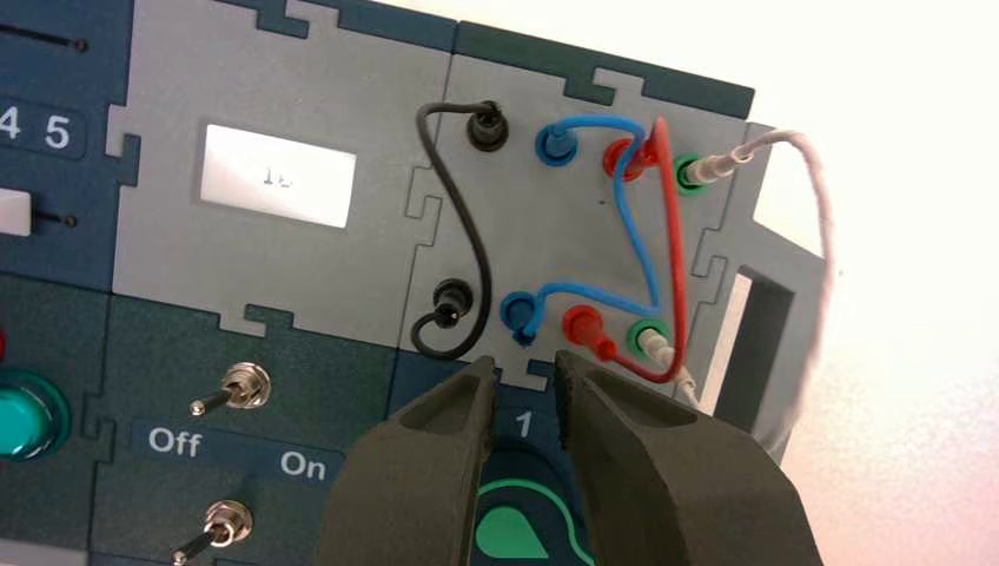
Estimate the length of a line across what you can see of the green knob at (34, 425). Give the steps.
Actual size ~ 2.9 cm
Edges: (34, 375), (34, 456)
Apparent size = 456 - 375 = 81 px
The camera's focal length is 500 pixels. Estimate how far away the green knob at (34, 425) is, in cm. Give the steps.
Depth = focal length * actual size / apparent size = 500 * 2.9 / 81 = 17.9 cm
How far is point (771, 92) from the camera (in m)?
0.250
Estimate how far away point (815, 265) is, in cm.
17.4
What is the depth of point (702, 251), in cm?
17.1
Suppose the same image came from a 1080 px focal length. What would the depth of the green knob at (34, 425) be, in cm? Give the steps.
Depth = focal length * actual size / apparent size = 1080 * 2.9 / 81 = 38.7 cm
